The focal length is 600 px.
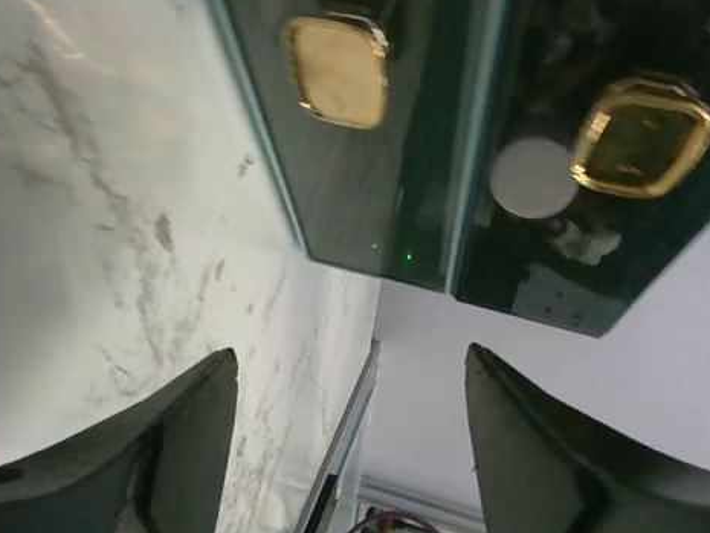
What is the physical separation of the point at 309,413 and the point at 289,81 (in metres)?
0.32

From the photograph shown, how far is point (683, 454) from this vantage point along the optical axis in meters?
0.74

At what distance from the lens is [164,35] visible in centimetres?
15.7

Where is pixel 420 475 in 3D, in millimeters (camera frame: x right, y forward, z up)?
(101, 915, -323)

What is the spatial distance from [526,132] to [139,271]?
0.12 metres

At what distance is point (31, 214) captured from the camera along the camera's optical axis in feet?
0.41

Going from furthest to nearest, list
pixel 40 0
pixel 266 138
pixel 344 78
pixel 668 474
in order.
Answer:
pixel 266 138, pixel 344 78, pixel 40 0, pixel 668 474

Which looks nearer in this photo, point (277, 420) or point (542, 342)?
point (277, 420)

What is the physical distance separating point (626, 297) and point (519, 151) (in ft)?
0.33

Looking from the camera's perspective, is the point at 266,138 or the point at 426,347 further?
the point at 426,347

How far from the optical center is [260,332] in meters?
0.29

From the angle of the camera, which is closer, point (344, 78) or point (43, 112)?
point (43, 112)

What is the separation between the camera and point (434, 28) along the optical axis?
0.15m

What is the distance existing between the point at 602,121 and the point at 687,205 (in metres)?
0.06

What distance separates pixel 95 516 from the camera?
0.07 metres

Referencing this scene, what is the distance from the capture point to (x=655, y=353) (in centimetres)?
68.0

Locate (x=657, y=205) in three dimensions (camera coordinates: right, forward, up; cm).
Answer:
(9.6, 18.9, 1.9)

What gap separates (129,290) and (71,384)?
0.03m

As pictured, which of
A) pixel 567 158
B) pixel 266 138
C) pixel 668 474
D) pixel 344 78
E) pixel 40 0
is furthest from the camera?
pixel 266 138

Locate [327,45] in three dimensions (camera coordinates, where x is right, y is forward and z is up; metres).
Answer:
(-0.007, 0.153, 0.056)

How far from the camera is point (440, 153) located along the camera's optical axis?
0.20 meters

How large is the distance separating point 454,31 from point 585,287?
5.63 inches

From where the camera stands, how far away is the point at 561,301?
272mm
